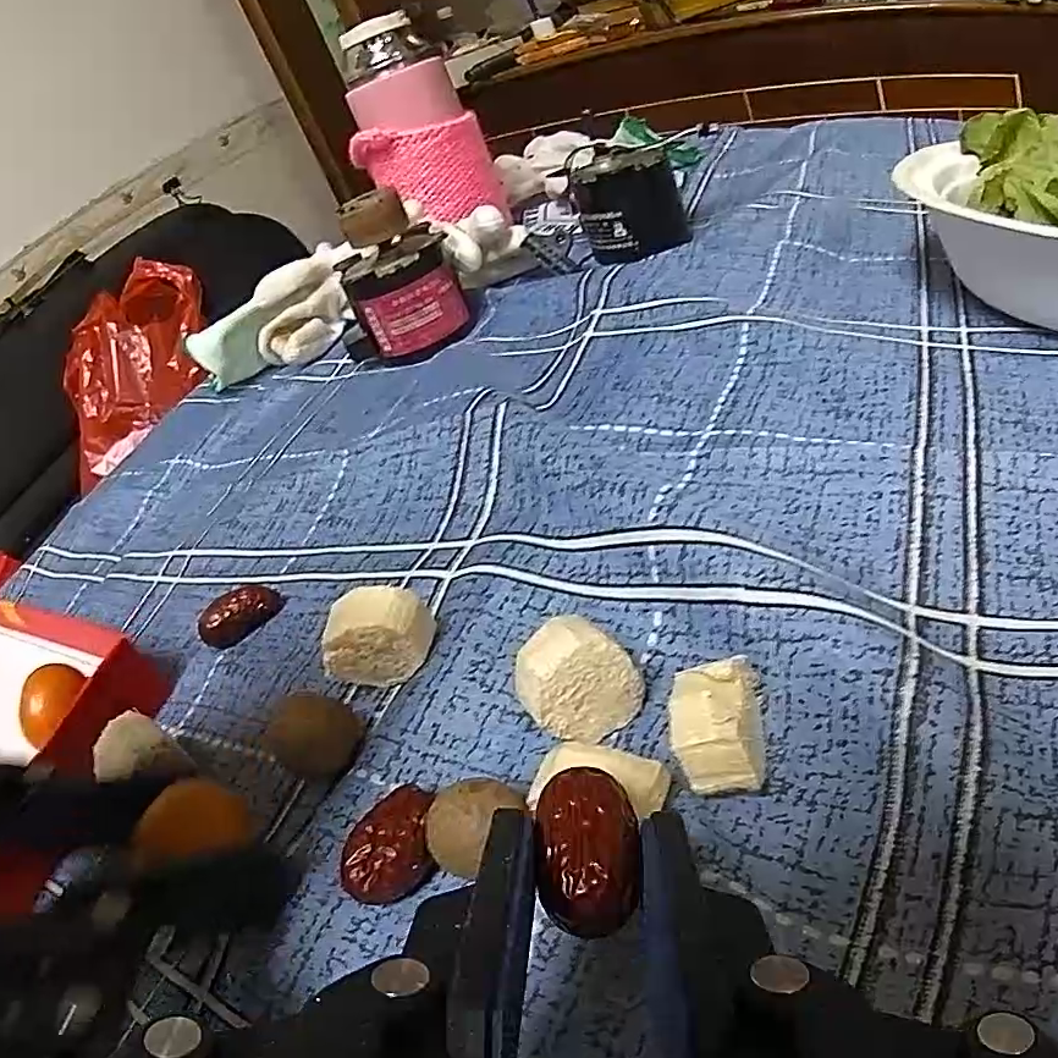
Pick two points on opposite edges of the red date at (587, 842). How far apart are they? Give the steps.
Actual size ~ 2.8 cm
Edges: (583, 768), (593, 939)
Size in the image = sqrt((593 - 583)**2 + (939 - 768)**2) = 171 px
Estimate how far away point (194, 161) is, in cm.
127.2
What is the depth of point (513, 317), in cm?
34.7
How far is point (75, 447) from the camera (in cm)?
102.3
